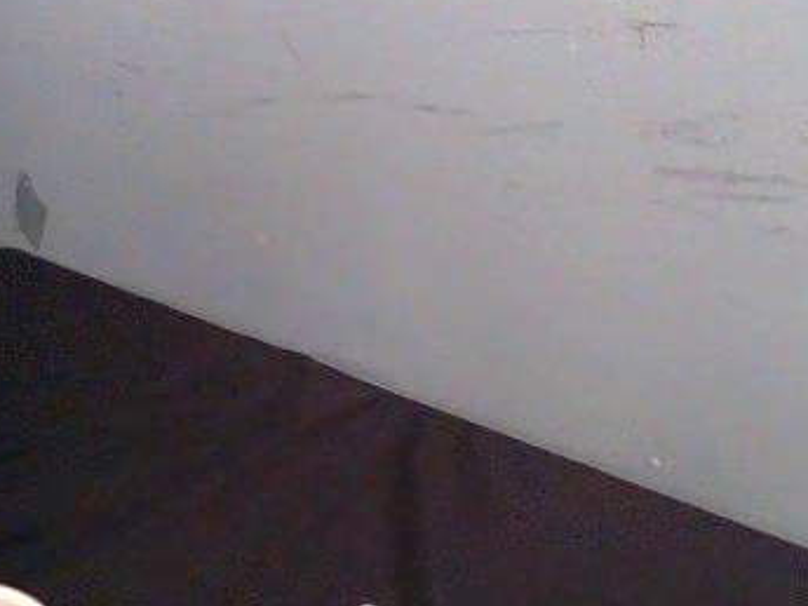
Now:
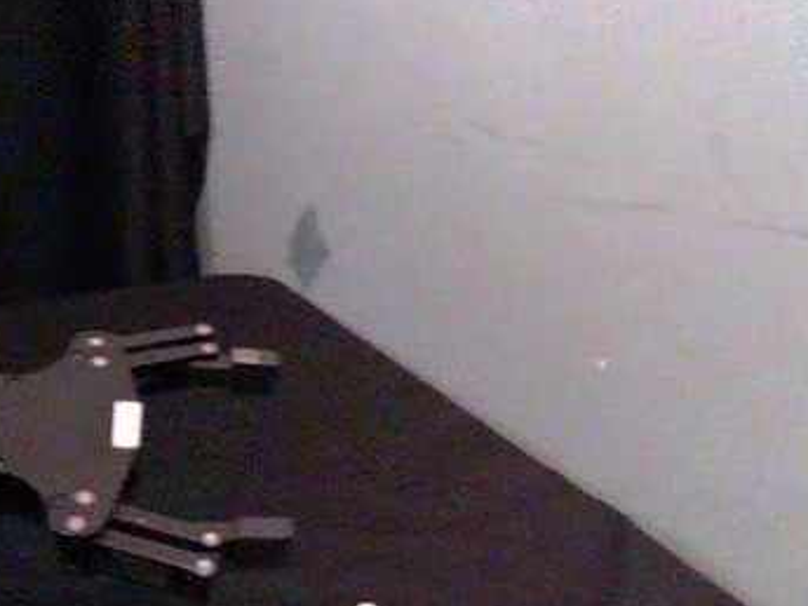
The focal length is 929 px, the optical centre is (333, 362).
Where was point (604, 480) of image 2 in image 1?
[289, 335]
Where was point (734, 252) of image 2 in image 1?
[318, 123]
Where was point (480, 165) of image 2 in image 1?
[137, 100]
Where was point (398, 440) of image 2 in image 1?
[121, 346]
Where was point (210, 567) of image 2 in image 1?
out of view
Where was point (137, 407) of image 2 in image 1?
out of view
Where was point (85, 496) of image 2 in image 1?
out of view
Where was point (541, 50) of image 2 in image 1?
out of view
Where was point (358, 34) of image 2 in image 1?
[18, 8]
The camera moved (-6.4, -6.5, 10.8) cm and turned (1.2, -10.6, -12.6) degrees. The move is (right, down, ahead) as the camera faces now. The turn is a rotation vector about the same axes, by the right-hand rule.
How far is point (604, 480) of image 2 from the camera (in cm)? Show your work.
Same point in image 1: (289, 335)
Lens distortion: small
With the camera's turn undone = (289, 335) rotated by (-1.2, 10.6, 12.6) degrees = (465, 364)
Shift in x = 465 - 604 = -139 px
Pixels from centre = 465 - 333 = 132 px
Depth = (focal length · move right - pixels from centre · move ahead) / shift = (929 · (-6.4) - 132 · 10.8) / (-139) = (-5945.6 - 1425.6) / (-139) = -7371.2 / (-139) = 53.0 cm
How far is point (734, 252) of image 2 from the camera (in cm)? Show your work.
Same point in image 1: (318, 123)
Lens distortion: small
With the camera's turn undone = (318, 123) rotated by (-1.2, 10.6, 12.6) degrees = (541, 161)
Shift in x = 541 - 734 = -193 px
Pixels from centre = 541 - 333 = 208 px
Depth = (focal length · move right - pixels from centre · move ahead) / shift = (929 · (-6.4) - 208 · 10.8) / (-193) = (-5945.6 - 2246.4) / (-193) = -8192 / (-193) = 42.4 cm
